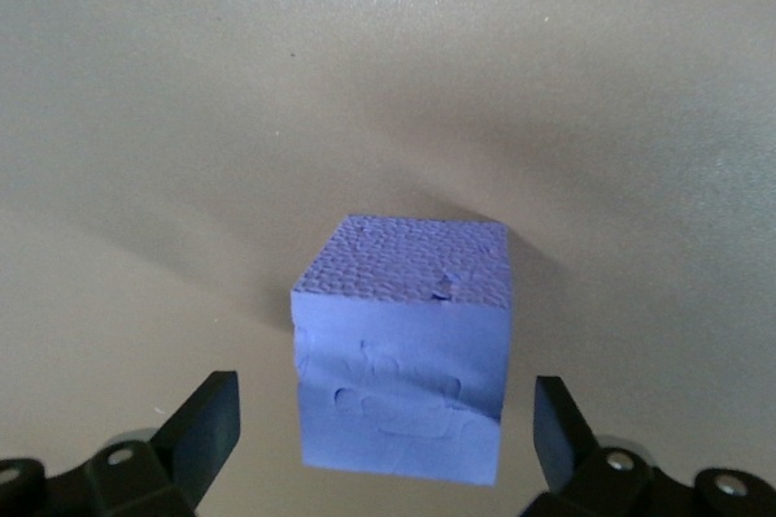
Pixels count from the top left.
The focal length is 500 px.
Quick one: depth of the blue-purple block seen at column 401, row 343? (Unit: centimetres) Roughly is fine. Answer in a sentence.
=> The blue-purple block seen at column 401, row 343 is at a depth of 13 centimetres.
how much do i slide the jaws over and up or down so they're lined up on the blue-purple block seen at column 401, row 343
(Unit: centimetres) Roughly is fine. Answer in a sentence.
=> The sideways and vertical offset from the gripper's axis to the blue-purple block seen at column 401, row 343 is 1 centimetre to the right and 3 centimetres up.
